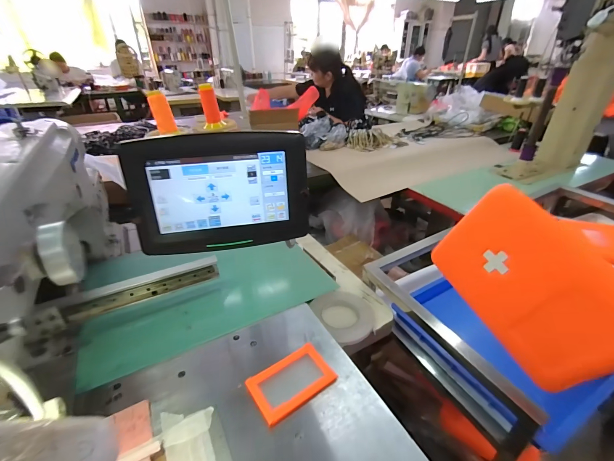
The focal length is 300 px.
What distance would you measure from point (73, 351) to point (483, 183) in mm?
1359

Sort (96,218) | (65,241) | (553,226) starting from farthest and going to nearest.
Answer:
(96,218), (553,226), (65,241)

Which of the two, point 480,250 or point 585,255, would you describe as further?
point 480,250

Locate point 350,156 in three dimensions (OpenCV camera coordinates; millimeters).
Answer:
(206, -351, 1434)

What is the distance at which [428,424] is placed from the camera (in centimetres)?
71.5

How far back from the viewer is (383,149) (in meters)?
1.510

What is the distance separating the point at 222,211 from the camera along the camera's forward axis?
369mm

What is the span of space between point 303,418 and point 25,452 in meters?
0.287

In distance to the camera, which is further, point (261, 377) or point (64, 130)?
point (64, 130)

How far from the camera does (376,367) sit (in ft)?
2.792

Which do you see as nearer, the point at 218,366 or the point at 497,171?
the point at 218,366

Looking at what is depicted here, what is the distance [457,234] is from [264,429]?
0.394 m

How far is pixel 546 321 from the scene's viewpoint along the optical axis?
398mm

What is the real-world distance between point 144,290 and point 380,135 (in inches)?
53.72

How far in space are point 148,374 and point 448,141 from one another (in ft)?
5.253

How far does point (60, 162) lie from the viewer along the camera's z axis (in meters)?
0.498

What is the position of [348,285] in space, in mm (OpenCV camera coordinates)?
(98, 132, 722)

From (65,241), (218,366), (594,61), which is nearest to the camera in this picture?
(65,241)

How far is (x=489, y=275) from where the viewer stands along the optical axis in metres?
0.457

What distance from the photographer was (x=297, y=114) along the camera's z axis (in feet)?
4.206

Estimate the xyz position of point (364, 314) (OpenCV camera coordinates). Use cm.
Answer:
(12.1, 17.8, 63.9)

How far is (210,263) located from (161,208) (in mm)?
205

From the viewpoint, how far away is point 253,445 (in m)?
0.337
